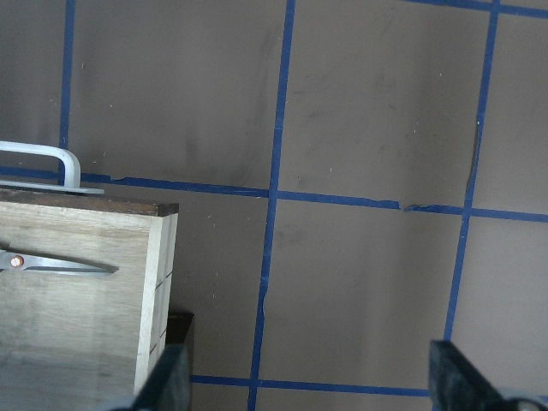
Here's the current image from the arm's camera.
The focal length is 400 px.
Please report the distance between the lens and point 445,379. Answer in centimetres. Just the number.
13.0
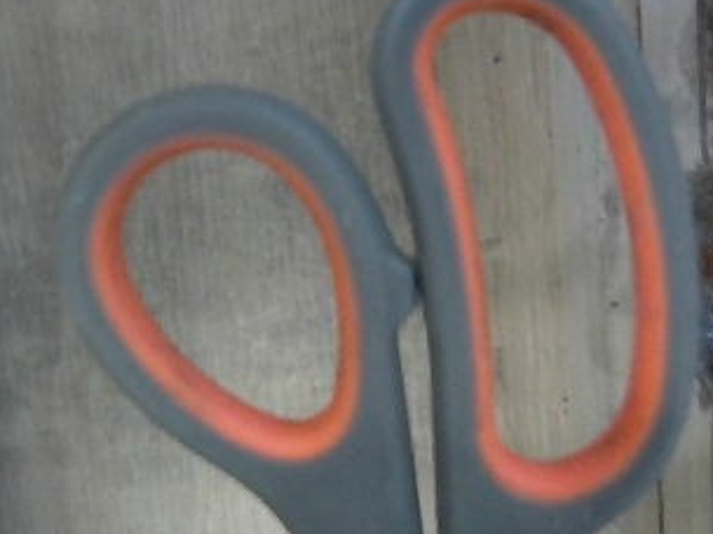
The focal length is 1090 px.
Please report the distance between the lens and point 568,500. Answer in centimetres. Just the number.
14.2
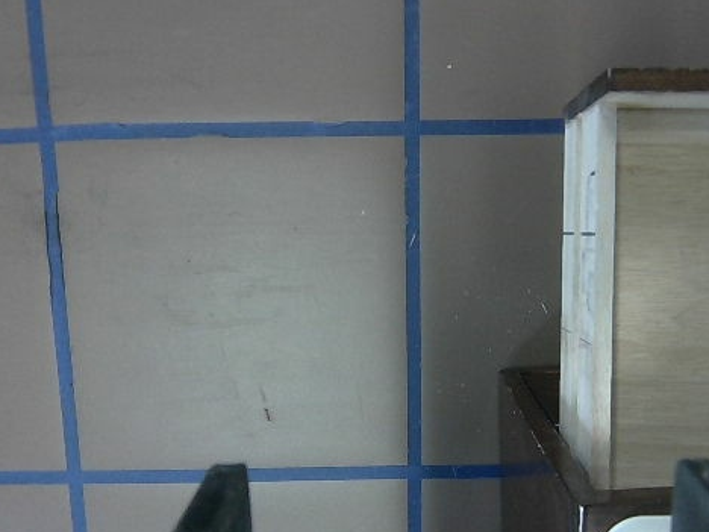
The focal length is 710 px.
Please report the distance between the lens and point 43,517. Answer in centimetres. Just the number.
50.6
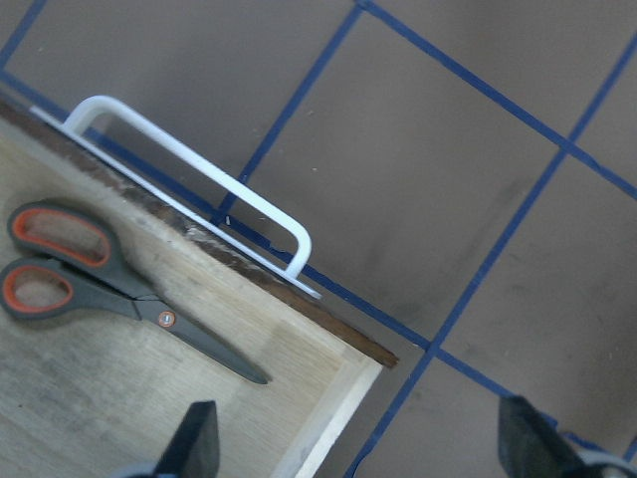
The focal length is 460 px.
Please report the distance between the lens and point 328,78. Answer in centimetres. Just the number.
43.2
